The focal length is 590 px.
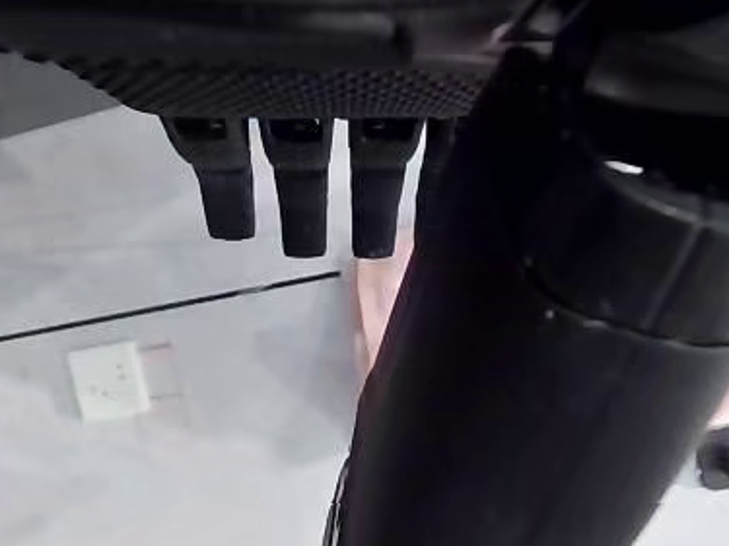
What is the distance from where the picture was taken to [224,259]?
668 millimetres

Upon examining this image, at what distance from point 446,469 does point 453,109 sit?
0.050 metres

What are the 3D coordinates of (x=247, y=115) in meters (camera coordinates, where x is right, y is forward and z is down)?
(-0.018, 0.092, -0.024)

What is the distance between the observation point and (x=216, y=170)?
0.504 feet

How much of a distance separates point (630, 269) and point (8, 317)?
2.765ft

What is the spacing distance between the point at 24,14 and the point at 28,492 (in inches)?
34.21

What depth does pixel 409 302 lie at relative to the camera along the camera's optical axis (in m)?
0.064

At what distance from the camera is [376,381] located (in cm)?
7.0

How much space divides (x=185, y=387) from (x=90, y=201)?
0.801 ft

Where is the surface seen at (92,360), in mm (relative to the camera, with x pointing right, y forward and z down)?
(-327, 728, 106)

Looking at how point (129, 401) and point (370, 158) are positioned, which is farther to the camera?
point (129, 401)

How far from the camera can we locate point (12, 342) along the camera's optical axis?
0.754m

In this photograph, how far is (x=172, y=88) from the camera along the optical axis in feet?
0.266

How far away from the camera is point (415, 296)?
0.205 feet

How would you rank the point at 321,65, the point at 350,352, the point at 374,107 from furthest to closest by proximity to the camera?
the point at 350,352 > the point at 374,107 > the point at 321,65

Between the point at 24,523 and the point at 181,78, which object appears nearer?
the point at 181,78

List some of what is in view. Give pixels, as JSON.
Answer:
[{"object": "towel", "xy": [374, 321]}]

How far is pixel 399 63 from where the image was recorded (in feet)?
0.204
